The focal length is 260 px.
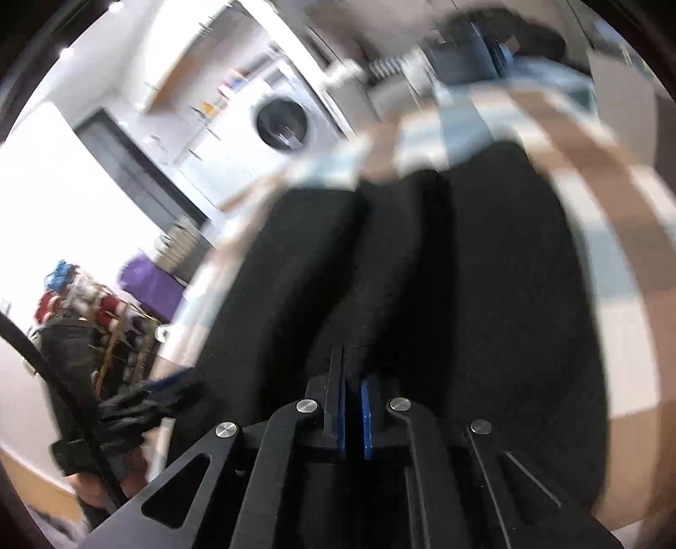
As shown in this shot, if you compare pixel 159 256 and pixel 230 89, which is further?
pixel 230 89

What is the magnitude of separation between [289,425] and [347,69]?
2.14 metres

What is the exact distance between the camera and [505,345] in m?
0.14

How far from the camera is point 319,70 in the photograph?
5.078 feet

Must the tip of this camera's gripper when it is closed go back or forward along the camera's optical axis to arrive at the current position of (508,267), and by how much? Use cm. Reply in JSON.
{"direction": "forward", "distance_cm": 3.1}

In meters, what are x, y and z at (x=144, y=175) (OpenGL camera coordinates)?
(-2.228, 1.259, -1.956)

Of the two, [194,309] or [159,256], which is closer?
[194,309]

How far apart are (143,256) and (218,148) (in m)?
1.53

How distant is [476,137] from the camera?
28.2 cm

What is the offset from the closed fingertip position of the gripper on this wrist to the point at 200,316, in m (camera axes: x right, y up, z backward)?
(-0.246, -0.006, -0.250)

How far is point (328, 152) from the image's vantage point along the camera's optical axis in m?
0.54

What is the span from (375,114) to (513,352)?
6.493 feet

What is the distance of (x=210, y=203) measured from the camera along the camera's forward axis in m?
2.74

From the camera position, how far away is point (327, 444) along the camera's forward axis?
6.8 cm

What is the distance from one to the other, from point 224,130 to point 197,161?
1.916 feet

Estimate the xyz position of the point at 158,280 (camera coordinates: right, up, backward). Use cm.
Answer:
(-123.8, 6.8, -135.4)

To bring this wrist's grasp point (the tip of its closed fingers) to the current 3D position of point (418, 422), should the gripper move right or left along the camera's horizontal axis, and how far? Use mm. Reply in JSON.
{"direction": "right", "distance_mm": 21}

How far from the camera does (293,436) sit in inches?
2.62

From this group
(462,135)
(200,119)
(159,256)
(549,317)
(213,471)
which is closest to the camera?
(213,471)

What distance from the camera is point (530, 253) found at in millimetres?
155

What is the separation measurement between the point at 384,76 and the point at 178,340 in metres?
2.12

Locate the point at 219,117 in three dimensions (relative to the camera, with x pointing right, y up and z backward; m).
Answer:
(-1.266, 1.687, -1.879)

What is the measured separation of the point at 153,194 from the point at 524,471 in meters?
3.18

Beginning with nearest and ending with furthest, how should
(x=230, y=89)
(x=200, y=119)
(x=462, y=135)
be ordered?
(x=462, y=135) → (x=230, y=89) → (x=200, y=119)

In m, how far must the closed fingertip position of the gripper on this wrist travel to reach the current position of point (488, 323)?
0.09

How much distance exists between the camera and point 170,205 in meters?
2.29
